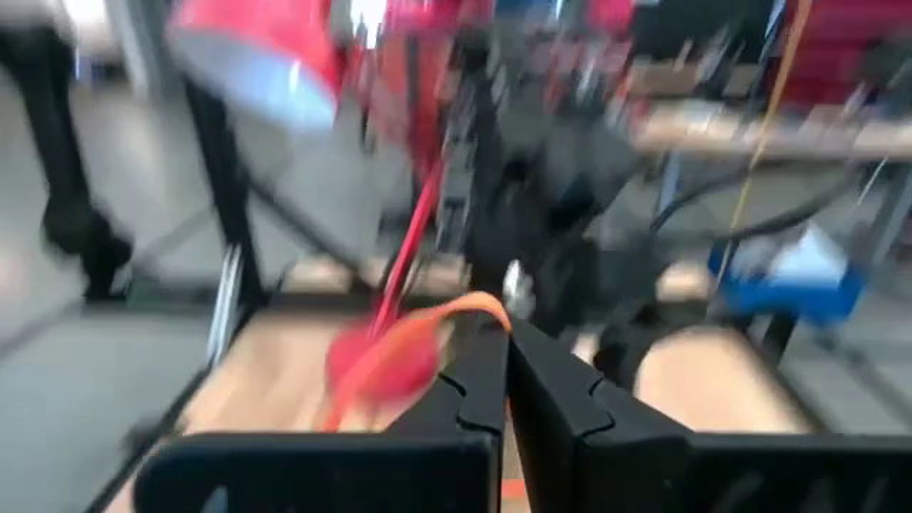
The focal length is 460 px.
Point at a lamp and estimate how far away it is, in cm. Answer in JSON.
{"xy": [254, 49], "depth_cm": 31.0}
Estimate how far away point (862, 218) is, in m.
3.012
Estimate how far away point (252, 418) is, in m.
0.533
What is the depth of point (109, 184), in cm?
374.5
